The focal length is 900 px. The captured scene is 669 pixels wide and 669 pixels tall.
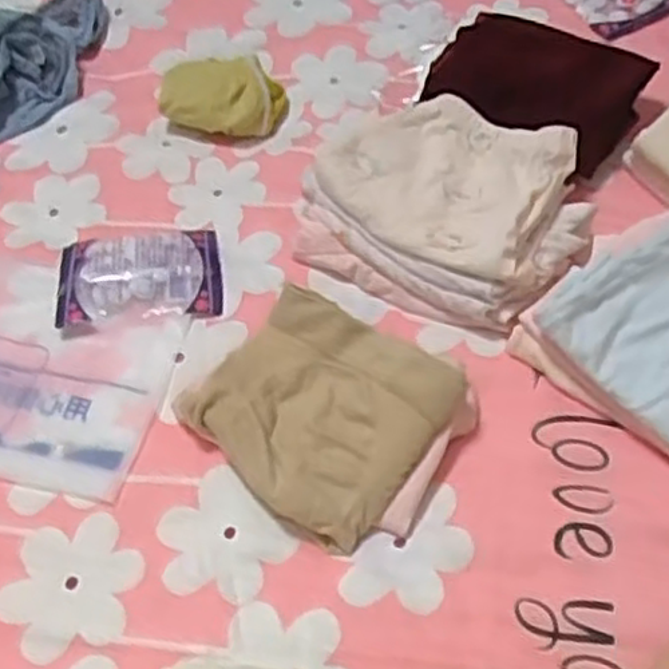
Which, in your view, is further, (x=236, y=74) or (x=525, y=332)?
(x=236, y=74)

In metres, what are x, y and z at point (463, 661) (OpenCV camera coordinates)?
(0.065, 0.165, 0.468)

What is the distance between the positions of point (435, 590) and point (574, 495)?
97 millimetres

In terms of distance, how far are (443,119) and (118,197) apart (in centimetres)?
24.7

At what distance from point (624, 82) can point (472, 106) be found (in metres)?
0.11

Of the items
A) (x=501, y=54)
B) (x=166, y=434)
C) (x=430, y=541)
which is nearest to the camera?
(x=430, y=541)

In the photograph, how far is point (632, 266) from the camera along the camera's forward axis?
54.4 cm

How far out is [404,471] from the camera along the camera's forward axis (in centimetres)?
51.6

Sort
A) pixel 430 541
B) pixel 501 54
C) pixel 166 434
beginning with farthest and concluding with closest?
pixel 501 54 → pixel 166 434 → pixel 430 541

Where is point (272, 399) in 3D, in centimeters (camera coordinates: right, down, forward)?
(-3.7, 3.9, 54.1)

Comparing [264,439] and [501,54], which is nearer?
[264,439]

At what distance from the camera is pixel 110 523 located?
1.707 feet

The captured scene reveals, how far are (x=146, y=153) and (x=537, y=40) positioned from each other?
1.015ft

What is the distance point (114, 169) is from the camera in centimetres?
68.0

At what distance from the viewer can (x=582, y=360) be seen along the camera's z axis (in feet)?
1.72

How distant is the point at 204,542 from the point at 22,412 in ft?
0.49

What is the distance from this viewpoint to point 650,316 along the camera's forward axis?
0.52 metres

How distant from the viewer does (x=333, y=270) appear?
0.62 m

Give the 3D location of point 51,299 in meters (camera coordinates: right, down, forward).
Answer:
(-0.194, -0.024, 0.612)

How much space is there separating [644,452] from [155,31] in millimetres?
525

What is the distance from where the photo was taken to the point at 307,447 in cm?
51.9

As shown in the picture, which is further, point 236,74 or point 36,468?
point 236,74

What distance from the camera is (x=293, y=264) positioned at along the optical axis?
63.0 centimetres
